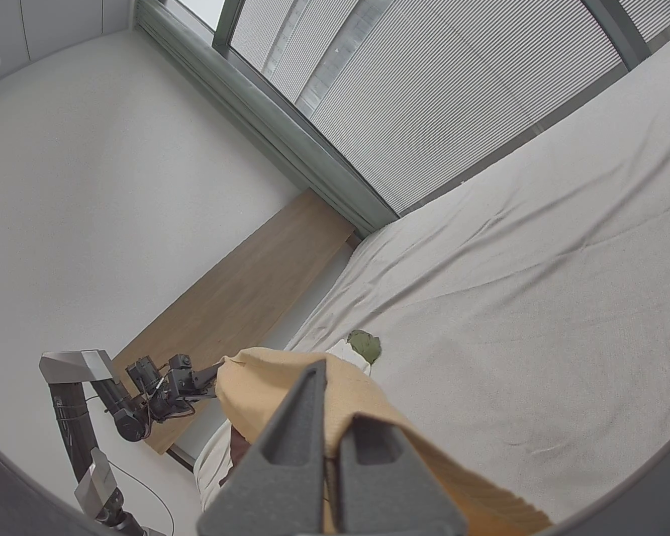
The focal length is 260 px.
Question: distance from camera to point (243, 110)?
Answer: 1309 millimeters

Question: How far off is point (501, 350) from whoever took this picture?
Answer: 361 millimeters

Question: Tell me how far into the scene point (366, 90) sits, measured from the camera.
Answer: 1085 millimeters

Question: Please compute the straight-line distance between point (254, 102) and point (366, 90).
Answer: 640 millimeters

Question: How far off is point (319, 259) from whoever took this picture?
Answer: 1409 millimeters

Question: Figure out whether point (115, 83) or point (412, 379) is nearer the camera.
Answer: Point (412, 379)

